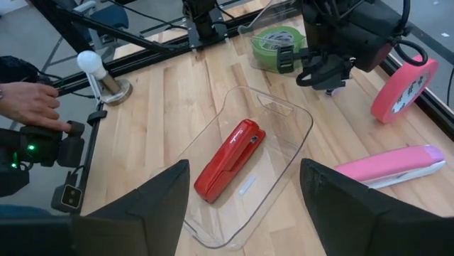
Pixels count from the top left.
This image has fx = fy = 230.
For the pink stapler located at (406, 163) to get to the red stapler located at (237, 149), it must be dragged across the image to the left.
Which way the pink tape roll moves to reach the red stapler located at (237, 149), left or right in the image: left.
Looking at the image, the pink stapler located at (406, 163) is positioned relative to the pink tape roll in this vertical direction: down.
